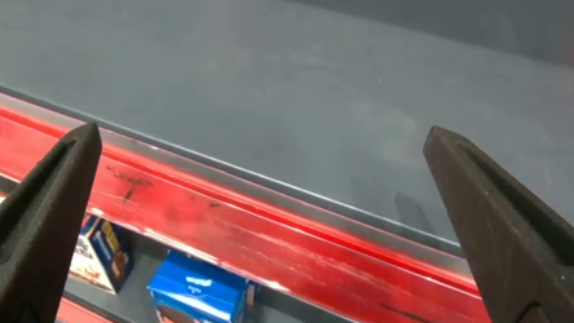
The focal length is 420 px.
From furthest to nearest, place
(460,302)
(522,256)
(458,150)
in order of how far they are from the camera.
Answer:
(460,302)
(458,150)
(522,256)

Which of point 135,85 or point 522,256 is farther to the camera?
point 135,85

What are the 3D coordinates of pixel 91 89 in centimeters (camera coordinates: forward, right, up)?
(20.7, -10.1, 3.7)

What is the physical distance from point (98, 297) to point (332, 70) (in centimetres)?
48.1

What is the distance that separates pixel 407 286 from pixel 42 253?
0.14m

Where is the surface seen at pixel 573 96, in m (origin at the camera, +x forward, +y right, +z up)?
(0.233, 0.145, 0.034)

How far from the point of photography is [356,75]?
0.23 m

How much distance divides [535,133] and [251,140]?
0.443 ft

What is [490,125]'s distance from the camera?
216mm

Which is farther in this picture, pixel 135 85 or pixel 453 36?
pixel 453 36

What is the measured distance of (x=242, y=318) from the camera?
1.622 ft

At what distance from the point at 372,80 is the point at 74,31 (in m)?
0.17

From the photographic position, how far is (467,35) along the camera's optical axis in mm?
260

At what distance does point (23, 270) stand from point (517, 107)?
0.747 ft

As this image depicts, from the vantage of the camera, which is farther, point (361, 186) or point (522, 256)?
point (361, 186)

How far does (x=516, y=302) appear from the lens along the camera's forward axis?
3.57 inches

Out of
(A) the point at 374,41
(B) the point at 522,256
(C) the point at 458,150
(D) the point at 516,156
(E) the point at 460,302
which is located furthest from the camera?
(A) the point at 374,41

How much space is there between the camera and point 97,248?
46.8 cm

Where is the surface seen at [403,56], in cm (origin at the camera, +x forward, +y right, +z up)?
(24.4, 6.4, 5.9)

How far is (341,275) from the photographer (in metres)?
0.18

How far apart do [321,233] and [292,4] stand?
0.528ft

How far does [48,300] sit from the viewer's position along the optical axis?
0.264 ft

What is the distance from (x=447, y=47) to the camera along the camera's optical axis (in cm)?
25.2
